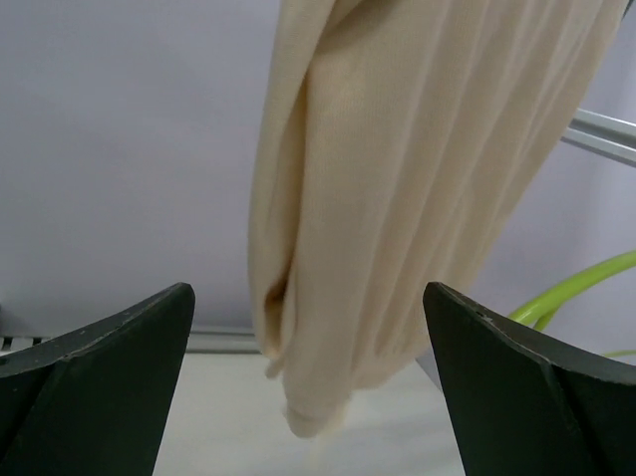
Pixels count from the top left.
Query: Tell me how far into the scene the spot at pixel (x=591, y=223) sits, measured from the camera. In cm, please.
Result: 62.8 centimeters
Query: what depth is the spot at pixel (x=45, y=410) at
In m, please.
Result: 0.068 meters
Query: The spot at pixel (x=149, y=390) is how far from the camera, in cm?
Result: 11.0 centimeters
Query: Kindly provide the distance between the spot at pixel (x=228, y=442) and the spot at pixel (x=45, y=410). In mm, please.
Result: 459 millimeters
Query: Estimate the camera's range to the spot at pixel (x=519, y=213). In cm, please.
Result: 72.7 centimeters
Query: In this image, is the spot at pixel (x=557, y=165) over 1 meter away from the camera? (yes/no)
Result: no
